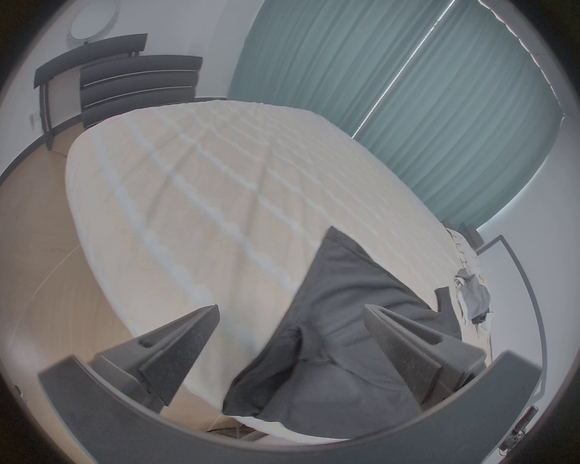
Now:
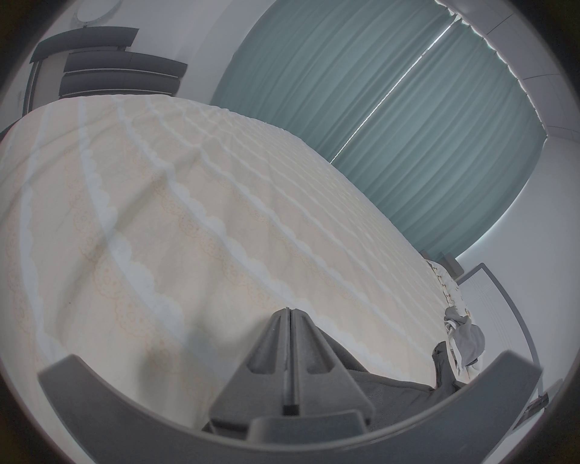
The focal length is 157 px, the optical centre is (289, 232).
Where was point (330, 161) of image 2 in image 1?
[352, 135]
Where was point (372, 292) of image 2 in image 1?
[384, 233]
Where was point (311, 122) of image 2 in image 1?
[331, 99]
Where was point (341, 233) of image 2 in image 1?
[363, 196]
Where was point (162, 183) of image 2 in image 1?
[264, 170]
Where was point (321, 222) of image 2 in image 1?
[349, 189]
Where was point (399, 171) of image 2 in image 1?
[420, 142]
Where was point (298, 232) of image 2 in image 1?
[336, 194]
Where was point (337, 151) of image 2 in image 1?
[358, 125]
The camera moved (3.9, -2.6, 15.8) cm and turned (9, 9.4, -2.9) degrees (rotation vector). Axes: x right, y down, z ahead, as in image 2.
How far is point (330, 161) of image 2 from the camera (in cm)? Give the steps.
Same point in image 1: (352, 135)
Lens distortion: too large to triangulate
Depth: about 136.1 cm
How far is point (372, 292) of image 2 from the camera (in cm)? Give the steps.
Same point in image 1: (384, 233)
Lens distortion: too large to triangulate
Depth: about 22.8 cm
